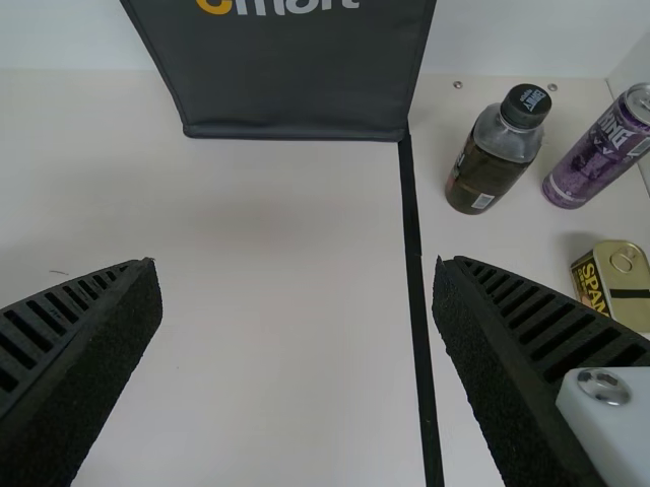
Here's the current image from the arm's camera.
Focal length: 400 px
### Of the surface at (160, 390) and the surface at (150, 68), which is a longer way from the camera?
surface at (150, 68)

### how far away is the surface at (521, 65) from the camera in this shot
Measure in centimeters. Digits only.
58.7

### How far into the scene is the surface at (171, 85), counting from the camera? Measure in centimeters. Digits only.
46.8

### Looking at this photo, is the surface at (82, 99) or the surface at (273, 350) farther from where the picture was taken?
surface at (82, 99)

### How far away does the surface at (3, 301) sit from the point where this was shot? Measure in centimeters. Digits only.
44.4

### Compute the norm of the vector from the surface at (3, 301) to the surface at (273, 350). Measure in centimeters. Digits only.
31.2

